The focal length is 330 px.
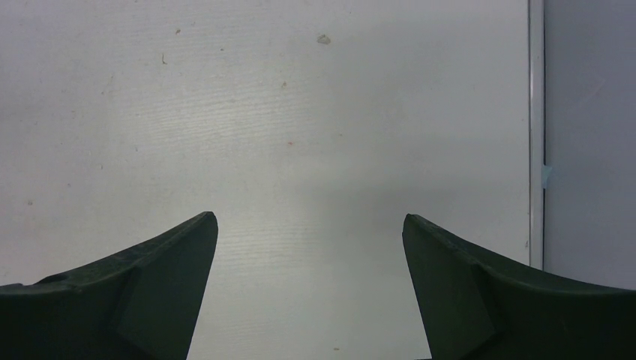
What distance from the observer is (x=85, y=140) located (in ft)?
1.000

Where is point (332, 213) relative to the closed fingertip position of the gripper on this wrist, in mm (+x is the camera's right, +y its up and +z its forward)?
(19, -14, 161)

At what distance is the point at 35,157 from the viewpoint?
308 mm

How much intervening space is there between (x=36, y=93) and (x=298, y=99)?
0.245 meters

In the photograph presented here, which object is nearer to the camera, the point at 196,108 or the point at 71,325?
the point at 71,325

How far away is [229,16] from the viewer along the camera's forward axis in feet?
0.949

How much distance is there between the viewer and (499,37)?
28.9 cm

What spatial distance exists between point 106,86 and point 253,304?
0.249 metres

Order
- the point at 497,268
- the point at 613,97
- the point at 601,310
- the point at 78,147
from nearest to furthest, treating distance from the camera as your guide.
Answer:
the point at 601,310 → the point at 497,268 → the point at 613,97 → the point at 78,147

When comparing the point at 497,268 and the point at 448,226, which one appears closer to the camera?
the point at 497,268

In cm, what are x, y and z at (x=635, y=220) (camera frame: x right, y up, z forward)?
(25.7, -3.3, 25.8)

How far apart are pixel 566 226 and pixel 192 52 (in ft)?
1.327

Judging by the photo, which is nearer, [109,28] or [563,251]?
[109,28]

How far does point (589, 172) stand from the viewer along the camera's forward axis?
29.4cm

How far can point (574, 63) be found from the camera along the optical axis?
0.975 ft

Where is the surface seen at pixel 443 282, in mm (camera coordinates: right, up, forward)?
(41, -33, 103)

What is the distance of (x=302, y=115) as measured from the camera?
0.300 metres

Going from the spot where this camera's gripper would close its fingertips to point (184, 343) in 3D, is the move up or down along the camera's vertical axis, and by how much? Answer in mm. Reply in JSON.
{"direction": "down", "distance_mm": 39}

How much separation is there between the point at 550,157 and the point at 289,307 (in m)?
0.312

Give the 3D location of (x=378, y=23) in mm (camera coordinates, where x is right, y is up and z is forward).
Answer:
(56, 139, 288)

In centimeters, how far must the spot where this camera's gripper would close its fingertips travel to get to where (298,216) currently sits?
16.3

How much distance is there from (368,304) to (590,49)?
0.306 metres

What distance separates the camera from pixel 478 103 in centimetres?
29.6

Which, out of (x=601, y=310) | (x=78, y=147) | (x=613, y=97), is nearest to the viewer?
(x=601, y=310)

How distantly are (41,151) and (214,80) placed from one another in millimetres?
181

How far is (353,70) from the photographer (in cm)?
29.4

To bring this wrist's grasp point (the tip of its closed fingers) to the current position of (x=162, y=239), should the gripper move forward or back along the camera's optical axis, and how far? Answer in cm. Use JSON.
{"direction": "back", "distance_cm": 4.3}
